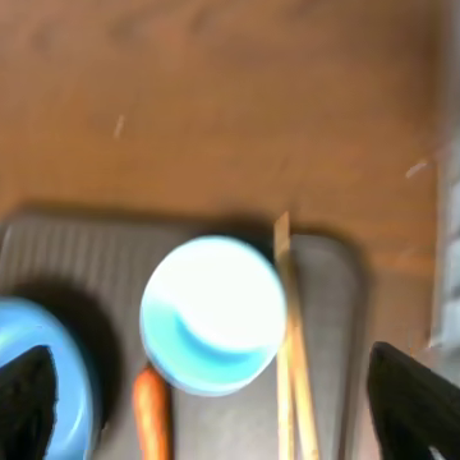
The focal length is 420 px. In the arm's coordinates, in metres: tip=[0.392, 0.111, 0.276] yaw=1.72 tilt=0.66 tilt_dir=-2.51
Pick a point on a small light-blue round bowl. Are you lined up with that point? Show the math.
Small light-blue round bowl: pixel (212, 302)
Where the gripper would land, going straight down: (313, 316)
Error right in the image ≈ -0.084 m
Error up in the image ≈ 0.011 m
Image right, in the arm's axes = (cos(yaw), sin(yaw)) = (cos(1.72), sin(1.72)) = (-0.149, 0.989)
Image up, in the arm's axes = (-sin(yaw), cos(yaw)) = (-0.989, -0.149)
Move = error right × image right + error up × image up = -0.084 × (-0.149, 0.989) + 0.011 × (-0.989, -0.149) = (0.002, -0.085) m
Goal = tip + move = (0.392, 0.111) + (0.002, -0.085) = (0.394, 0.026) m
Distance to move = √(0.002² + (-0.085)²) = 0.085 m
Lined up (within 0.02 m)? 0.085 ≥ 0.02, so no
